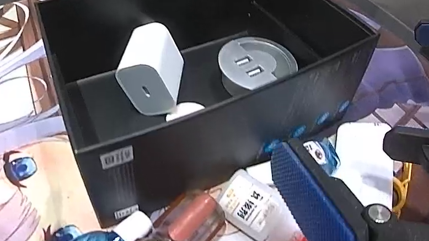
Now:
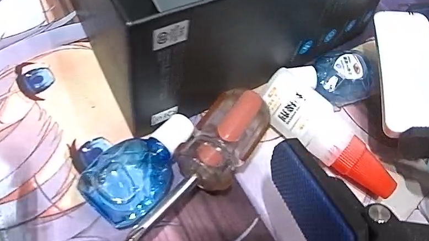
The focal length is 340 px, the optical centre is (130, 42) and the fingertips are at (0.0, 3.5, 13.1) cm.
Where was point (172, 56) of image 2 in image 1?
[124, 170]
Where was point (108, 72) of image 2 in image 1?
[80, 170]
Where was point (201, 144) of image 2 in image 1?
out of view
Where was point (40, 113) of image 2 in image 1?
[22, 199]
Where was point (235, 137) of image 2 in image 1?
[183, 238]
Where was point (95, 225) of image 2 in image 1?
out of view
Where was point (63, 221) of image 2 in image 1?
out of view
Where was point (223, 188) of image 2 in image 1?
out of view
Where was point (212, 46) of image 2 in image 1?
[168, 156]
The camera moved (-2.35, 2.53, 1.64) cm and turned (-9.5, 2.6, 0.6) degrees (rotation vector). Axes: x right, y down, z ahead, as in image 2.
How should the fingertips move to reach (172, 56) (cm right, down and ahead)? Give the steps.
In image 1: (124, 170)
Lens distortion: small
Corrected for the turn = (124, 170) rotated by (9.5, -2.6, -0.6) degrees = (110, 109)
Parallax in x = 110 - 172 = -62 px
Pixels from centre = 110 - 130 = -20 px
Depth = (focal length * move right - pixels from centre * move ahead) / parallax = (340 * (-2.35) - (-20) * 1.64) / (-62) = (-799 - (-32.8)) / (-62) = -766.2 / (-62) = 12.4 cm
Right of the camera = (x - centre x) * depth / focal length = (172 - 130) * 12.4 / 340 = 1.5 cm
Down from the camera = (y - centre y) * depth / focal length = (56 - 42) * 12.4 / 340 = 0.5 cm
From the fingertips = (right, down, depth) - fingertips = (1.5, 0.5, 12.4) - (0.0, 3.5, 13.1) = (1.5, -3.0, -0.7) cm
Between the fingers? no
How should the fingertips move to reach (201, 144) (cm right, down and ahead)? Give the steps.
In image 1: out of view, so can't triangulate
Depth ≈ 12.5 cm
Right of the camera ≈ 2.8 cm
Down from the camera ≈ 3.9 cm
From the fingertips = (right, down, depth) - fingertips = (2.8, 3.9, 12.5) - (0.0, 3.5, 13.1) = (2.8, 0.4, -0.6) cm
Between the fingers? maybe
